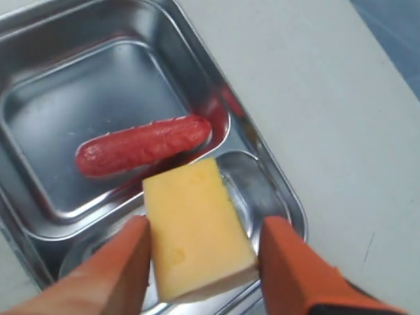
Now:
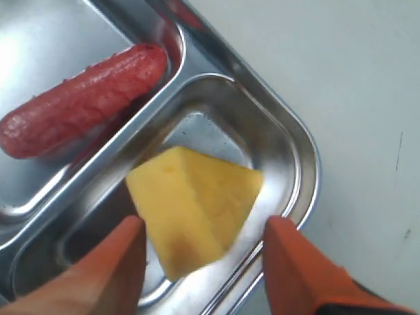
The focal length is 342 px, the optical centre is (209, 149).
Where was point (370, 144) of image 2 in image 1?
[347, 233]
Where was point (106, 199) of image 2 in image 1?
hidden
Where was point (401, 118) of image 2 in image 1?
[375, 219]
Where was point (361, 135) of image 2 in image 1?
[341, 224]
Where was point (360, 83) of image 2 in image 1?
[348, 183]
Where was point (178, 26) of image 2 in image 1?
[227, 111]
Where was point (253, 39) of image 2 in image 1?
[274, 130]
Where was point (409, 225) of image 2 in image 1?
hidden
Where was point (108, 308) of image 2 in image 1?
on the gripper
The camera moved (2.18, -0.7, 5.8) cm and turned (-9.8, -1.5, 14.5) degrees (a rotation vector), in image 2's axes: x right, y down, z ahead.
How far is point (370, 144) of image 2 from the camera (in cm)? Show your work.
Same point in image 1: (347, 233)
Lens distortion: small
Without the rotation = (347, 233) rotated by (9.8, 1.5, -14.5) degrees = (364, 136)
Disparity in y = 136 - 144 = -8 px, too small to triangulate
Depth by eye ~ 23.8 cm
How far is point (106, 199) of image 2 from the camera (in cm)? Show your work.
Same point in image 1: hidden, so can't triangulate
Depth by eye ~ 20.0 cm
